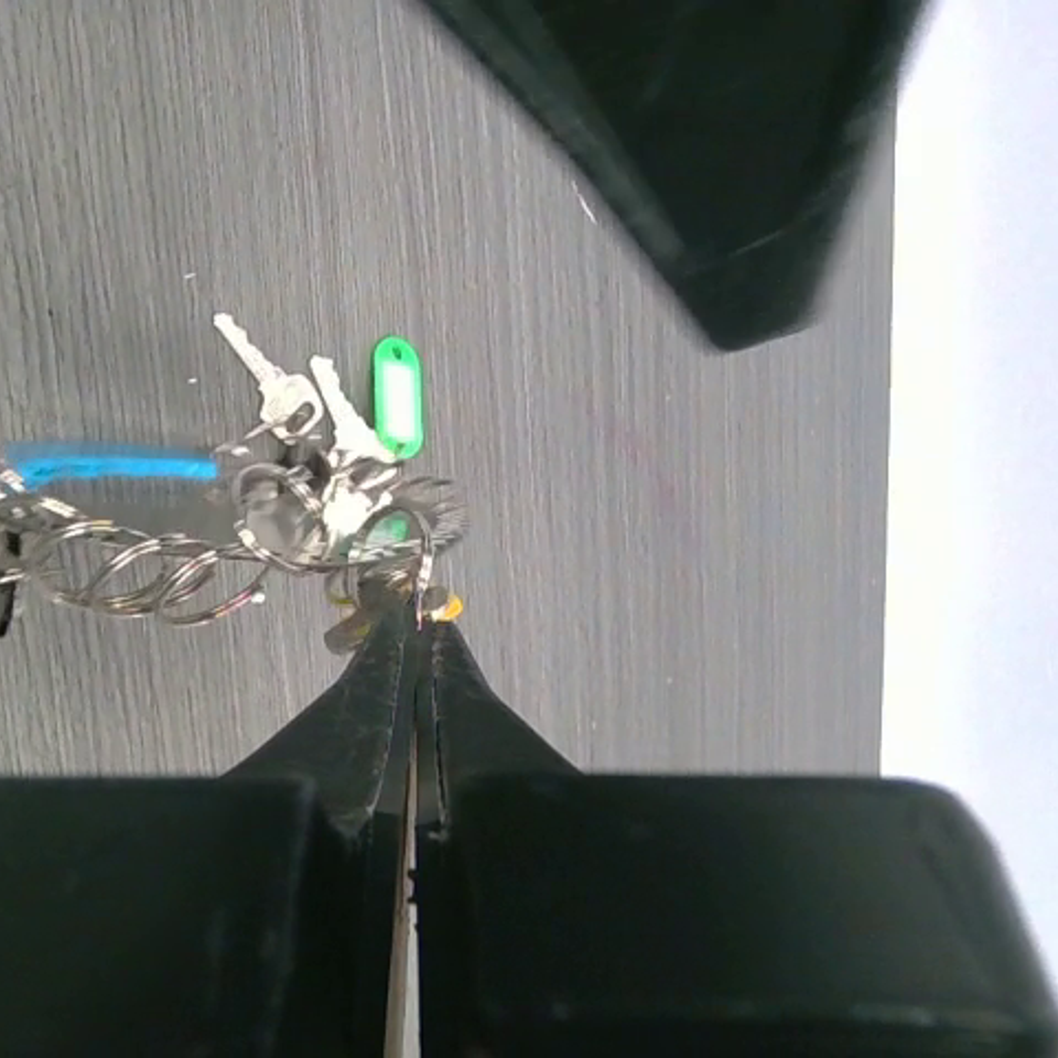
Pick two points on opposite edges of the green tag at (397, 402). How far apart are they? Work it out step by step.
Physical size ≈ 4.7 cm
Edges: (397, 338), (397, 457)
Apparent size = 457 − 338 = 119 px
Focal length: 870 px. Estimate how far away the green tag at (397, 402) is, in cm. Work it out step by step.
Distance = focal length × physical size ÷ apparent size = 870 × 4.7 ÷ 119 = 34.4 cm
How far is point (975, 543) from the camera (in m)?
0.612
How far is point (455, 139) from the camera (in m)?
0.350
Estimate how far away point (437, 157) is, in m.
0.346
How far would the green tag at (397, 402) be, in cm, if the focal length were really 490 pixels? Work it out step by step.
Distance = focal length × physical size ÷ apparent size = 490 × 4.7 ÷ 119 = 19.4 cm
